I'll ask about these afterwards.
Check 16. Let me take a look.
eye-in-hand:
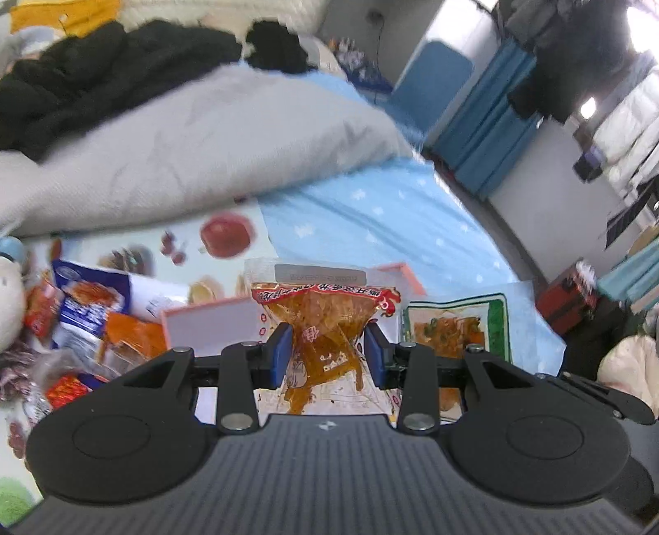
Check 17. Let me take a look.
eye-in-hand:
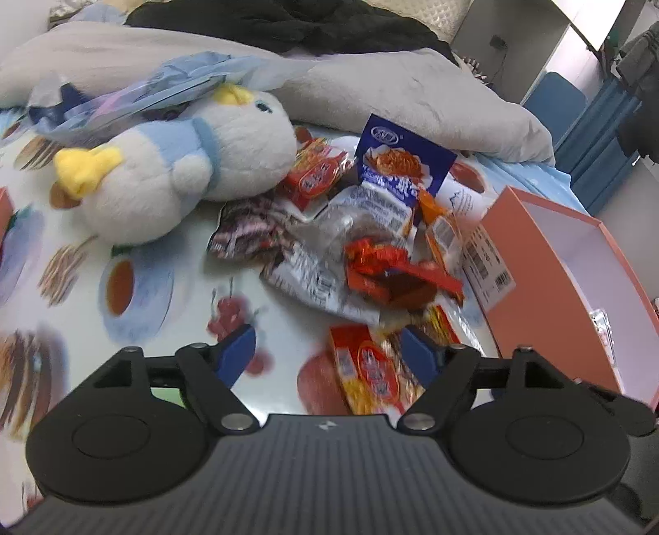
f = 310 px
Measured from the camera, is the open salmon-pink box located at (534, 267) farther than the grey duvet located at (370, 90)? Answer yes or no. no
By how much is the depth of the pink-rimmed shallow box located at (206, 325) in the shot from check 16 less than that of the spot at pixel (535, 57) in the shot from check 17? 985 mm
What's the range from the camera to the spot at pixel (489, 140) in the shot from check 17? 543 mm
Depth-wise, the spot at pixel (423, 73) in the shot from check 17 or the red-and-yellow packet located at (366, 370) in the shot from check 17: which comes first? the red-and-yellow packet located at (366, 370) in the shot from check 17
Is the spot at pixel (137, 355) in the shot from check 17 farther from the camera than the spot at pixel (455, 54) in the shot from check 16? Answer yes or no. no
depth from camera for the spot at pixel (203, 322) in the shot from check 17 229 mm
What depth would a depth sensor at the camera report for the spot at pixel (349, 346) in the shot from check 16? 142 mm
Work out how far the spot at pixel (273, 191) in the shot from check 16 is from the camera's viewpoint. 611 mm
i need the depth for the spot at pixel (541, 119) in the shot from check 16 1389 mm
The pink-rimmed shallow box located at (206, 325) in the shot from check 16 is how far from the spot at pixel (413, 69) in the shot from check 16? 1804 mm
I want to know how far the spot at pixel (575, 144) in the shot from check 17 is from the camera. 1762 mm
